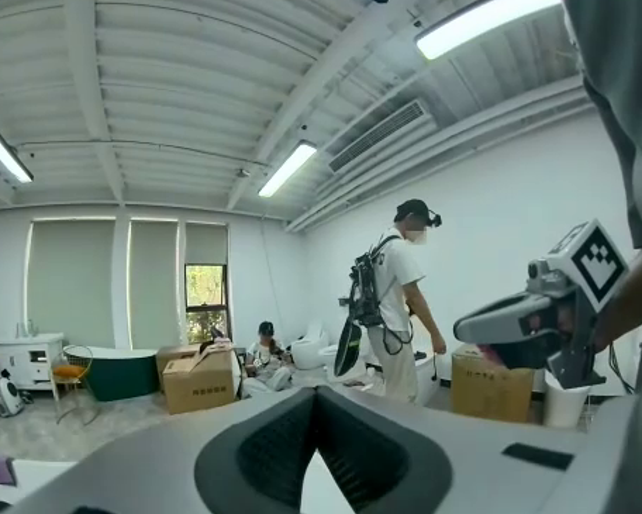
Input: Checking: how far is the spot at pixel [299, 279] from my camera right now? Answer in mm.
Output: 4118
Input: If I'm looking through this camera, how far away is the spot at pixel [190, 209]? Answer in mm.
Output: 3142
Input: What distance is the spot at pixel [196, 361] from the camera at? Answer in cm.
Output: 187.3
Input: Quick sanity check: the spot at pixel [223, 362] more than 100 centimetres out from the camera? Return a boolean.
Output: true
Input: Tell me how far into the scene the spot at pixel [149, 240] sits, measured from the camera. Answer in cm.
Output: 267.5
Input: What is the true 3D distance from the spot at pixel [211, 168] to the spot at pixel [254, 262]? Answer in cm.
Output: 170.9
